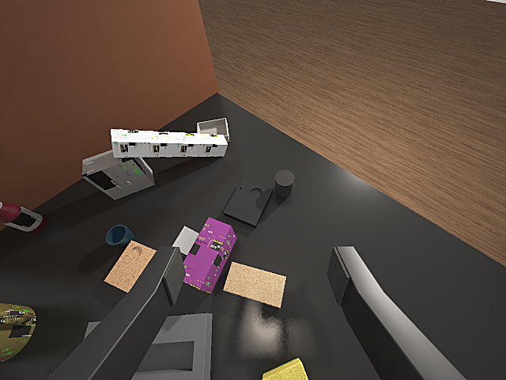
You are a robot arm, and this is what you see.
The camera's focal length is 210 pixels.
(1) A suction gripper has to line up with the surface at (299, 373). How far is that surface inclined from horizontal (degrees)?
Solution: 1
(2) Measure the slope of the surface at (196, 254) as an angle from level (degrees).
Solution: 0
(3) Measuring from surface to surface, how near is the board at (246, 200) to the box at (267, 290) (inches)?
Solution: 3
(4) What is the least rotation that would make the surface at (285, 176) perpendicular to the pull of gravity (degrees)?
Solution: 0
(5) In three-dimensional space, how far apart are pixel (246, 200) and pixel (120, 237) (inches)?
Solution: 12
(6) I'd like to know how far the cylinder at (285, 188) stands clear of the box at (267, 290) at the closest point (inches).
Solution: 7
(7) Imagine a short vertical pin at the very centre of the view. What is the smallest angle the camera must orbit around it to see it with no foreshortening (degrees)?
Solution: 59
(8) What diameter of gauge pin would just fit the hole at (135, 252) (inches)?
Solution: 1
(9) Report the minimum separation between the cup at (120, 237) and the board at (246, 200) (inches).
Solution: 8
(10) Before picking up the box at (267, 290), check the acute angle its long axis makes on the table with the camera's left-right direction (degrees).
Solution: 16
